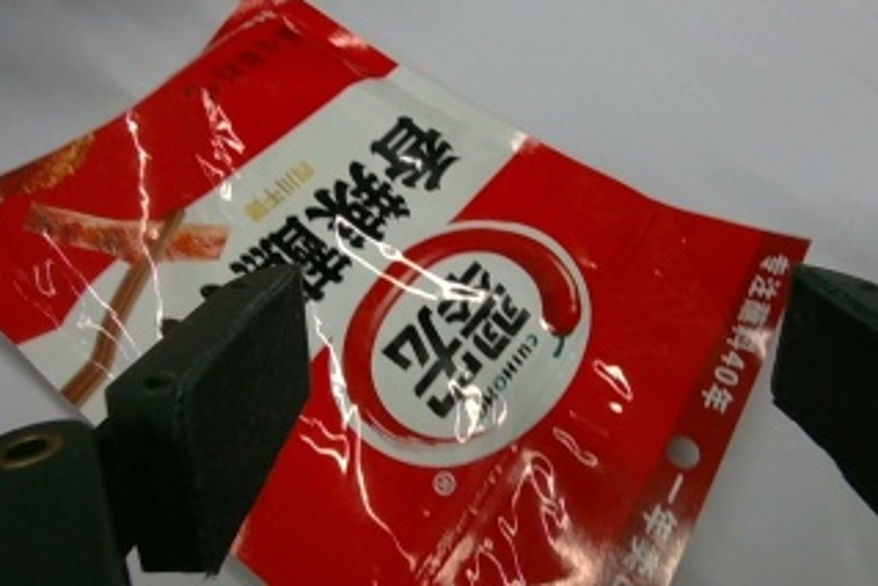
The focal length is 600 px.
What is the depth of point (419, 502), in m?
0.143
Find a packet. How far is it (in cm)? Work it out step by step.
Pixel: (543, 312)
Edge pixels: (30, 164), (705, 494)
Size in pixels = √((705 − 30)² + (494 − 164)²) = 751 px
True size ≈ 20.0 cm
Depth = focal length × true size / size in pixels = 600 × 20.0 / 751 = 16.0 cm
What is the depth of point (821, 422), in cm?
8.4
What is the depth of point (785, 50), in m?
0.263
